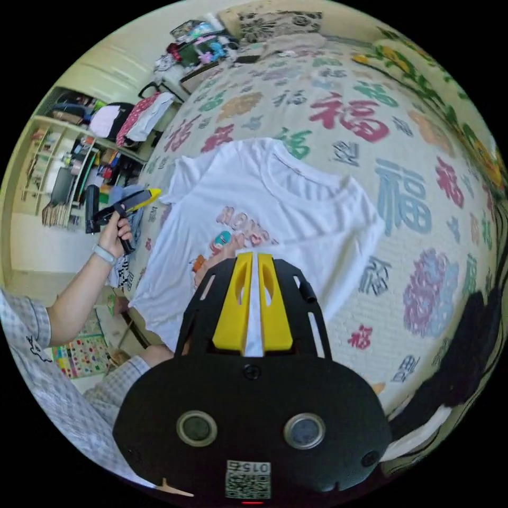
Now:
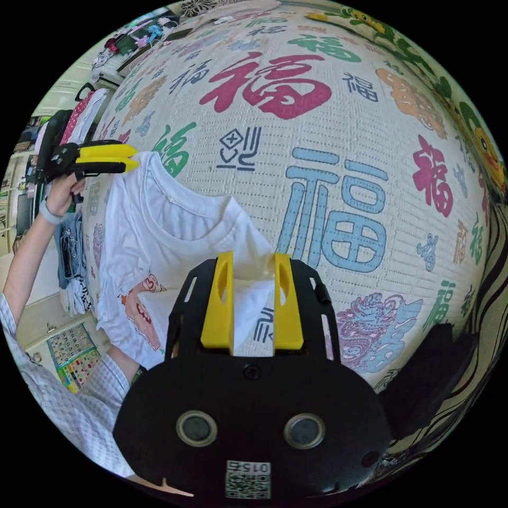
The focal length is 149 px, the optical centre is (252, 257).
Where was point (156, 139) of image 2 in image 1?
[273, 134]
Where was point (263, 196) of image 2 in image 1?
[366, 181]
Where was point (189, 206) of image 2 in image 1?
[315, 178]
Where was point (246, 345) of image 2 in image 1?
[350, 299]
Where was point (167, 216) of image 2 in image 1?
[293, 183]
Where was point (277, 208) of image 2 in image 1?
[374, 188]
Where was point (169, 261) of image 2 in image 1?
[288, 217]
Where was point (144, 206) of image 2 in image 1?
[262, 176]
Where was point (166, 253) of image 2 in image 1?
[286, 211]
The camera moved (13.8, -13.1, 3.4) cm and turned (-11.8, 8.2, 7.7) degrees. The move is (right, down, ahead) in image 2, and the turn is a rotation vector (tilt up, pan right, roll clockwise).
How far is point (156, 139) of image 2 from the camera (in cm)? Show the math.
Match in image 1: (273, 134)
Lens distortion: too large to triangulate
Depth: about 17.5 cm
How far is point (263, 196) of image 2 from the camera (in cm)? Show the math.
Match in image 1: (366, 181)
Lens distortion: too large to triangulate
Depth: about 15.3 cm
